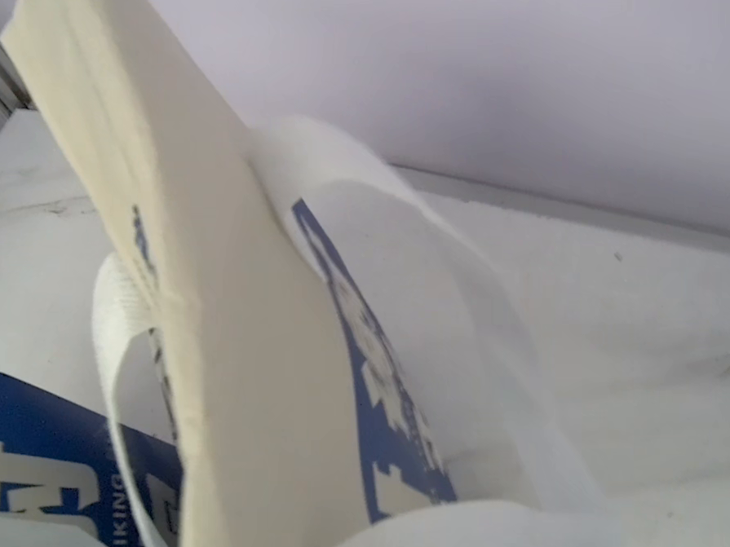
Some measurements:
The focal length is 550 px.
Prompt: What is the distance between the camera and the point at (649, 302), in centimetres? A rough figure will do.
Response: It's 34 cm away.

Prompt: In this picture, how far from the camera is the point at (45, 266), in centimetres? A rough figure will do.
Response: That's 42 cm.

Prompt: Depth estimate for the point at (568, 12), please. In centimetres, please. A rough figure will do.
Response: 30 cm.

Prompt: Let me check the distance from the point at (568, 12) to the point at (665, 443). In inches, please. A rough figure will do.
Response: approx 8 in

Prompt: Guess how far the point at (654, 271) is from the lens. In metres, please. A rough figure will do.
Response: I'd estimate 0.35 m.

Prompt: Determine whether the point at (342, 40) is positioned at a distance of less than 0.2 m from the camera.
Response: nope

